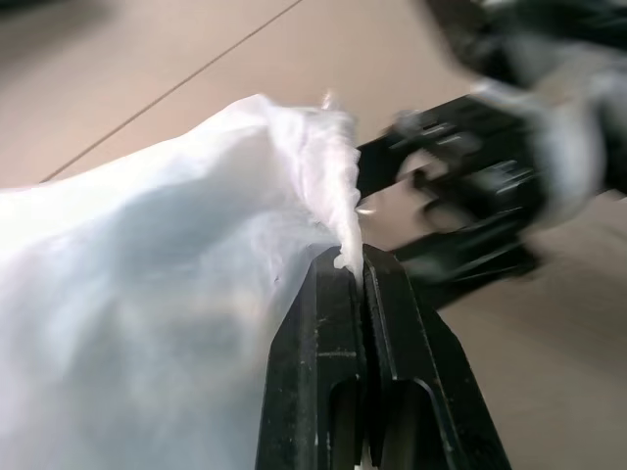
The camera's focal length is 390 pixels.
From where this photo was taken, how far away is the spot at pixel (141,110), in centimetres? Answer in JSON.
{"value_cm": 25.8}
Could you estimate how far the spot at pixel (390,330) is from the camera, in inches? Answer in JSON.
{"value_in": 2.5}
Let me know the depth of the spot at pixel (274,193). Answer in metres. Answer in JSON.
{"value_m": 0.119}
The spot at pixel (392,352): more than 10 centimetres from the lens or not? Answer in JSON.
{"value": false}
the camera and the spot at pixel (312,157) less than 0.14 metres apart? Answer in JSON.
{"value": true}
